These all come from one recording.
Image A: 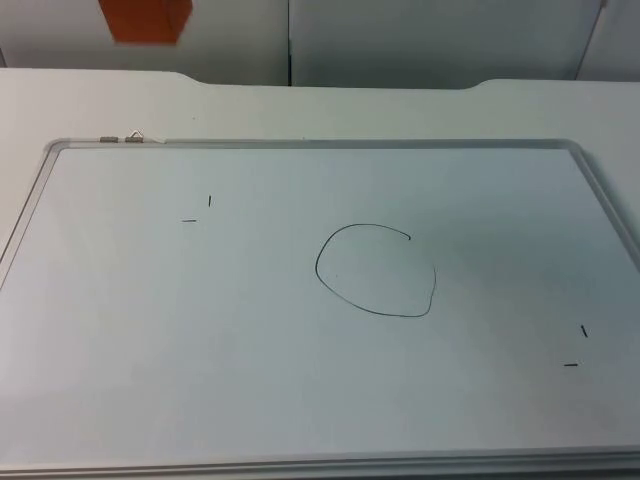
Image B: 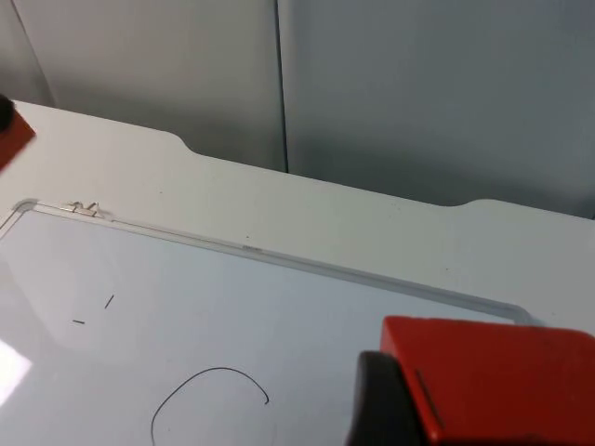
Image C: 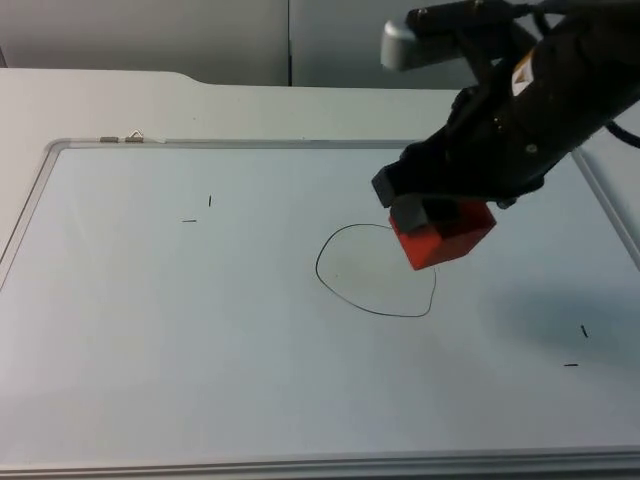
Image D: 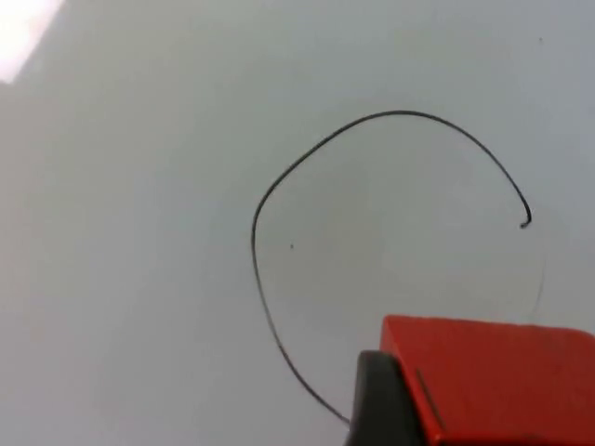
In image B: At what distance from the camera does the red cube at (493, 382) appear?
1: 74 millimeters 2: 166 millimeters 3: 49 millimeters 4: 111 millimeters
4: 111 millimeters
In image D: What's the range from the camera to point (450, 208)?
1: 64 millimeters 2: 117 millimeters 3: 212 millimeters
3: 212 millimeters
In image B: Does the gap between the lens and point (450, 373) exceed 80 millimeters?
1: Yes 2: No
1: Yes
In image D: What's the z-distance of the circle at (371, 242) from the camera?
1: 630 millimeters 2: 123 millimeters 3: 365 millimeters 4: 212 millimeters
4: 212 millimeters
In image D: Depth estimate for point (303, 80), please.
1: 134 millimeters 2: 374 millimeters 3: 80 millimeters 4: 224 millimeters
4: 224 millimeters
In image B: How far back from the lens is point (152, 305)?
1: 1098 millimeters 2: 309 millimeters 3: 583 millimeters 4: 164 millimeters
3: 583 millimeters
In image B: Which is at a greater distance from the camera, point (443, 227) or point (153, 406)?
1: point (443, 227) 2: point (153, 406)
1: point (443, 227)
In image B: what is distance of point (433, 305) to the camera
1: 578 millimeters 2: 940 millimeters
1: 578 millimeters
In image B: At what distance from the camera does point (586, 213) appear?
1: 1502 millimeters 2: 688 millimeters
2: 688 millimeters
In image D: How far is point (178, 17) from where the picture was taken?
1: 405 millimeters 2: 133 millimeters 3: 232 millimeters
3: 232 millimeters
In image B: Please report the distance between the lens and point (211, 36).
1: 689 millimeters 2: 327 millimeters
1: 689 millimeters
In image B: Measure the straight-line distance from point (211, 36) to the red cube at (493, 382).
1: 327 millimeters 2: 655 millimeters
2: 655 millimeters
